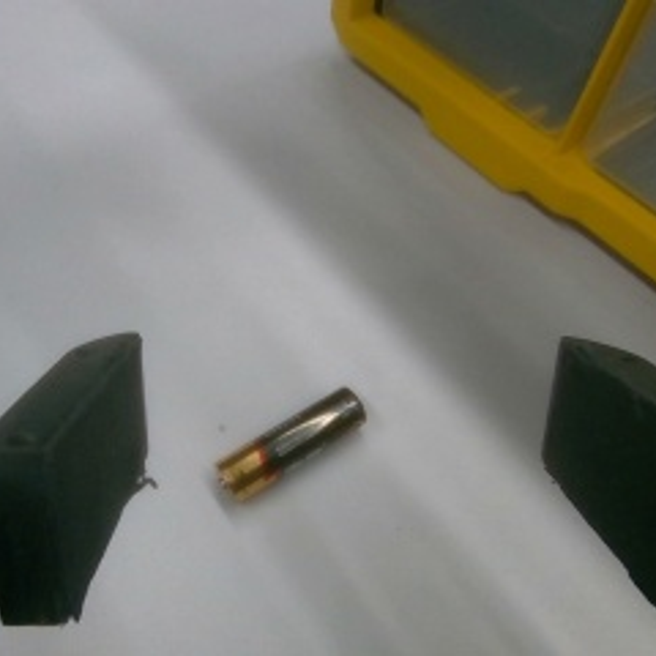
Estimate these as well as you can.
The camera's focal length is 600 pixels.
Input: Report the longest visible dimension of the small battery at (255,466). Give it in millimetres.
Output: 50 millimetres
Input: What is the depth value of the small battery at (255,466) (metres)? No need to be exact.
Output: 0.18 metres
